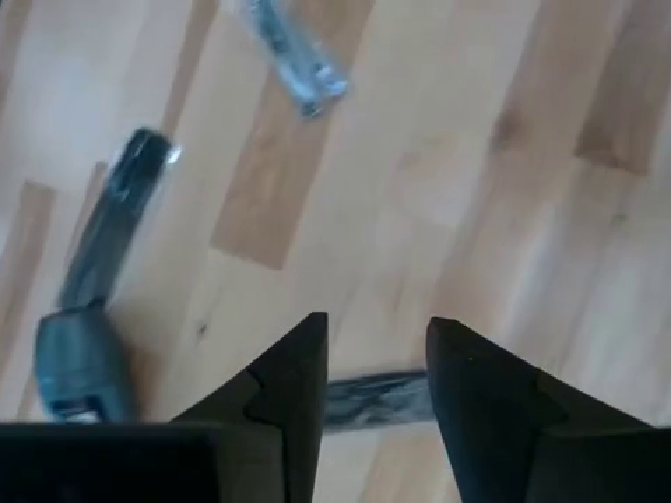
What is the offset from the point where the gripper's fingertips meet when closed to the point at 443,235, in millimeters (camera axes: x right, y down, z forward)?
(50, -28, 146)

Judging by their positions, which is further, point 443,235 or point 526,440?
point 443,235

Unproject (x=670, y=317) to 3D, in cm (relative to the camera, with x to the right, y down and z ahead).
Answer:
(17.8, 3.5, 24.0)

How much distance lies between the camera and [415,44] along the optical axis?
0.258 m

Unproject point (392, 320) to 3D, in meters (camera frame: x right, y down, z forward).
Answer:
(0.032, 0.039, 0.259)

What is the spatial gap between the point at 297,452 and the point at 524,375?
3.8 cm

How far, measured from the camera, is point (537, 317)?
0.248m

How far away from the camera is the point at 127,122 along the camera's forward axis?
0.918 feet

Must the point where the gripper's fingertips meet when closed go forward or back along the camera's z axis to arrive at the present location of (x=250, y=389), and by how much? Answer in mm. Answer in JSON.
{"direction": "back", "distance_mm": 42}

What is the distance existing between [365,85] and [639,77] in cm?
14.8

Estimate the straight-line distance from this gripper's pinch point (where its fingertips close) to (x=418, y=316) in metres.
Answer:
0.153

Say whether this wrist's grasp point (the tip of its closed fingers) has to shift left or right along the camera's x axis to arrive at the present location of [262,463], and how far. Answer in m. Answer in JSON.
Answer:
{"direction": "left", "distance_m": 0.018}

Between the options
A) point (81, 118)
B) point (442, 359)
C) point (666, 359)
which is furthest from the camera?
point (81, 118)

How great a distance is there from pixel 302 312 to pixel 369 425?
75 millimetres

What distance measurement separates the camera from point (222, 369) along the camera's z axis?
271 millimetres

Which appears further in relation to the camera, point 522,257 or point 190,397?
point 190,397

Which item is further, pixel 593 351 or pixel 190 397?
pixel 190 397

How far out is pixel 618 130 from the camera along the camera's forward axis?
0.800 feet

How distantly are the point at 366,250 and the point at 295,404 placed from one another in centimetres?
19.8

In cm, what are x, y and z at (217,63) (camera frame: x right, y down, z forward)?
(-7.1, -11.3, 27.3)

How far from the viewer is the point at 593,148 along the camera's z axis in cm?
24.5

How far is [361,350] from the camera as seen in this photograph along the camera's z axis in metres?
0.261

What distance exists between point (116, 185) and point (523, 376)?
271mm

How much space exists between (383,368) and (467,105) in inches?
6.12

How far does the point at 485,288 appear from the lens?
252 mm

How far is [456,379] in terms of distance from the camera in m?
0.085

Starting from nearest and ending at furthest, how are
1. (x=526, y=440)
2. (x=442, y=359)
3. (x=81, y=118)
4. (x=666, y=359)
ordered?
(x=526, y=440) → (x=442, y=359) → (x=666, y=359) → (x=81, y=118)
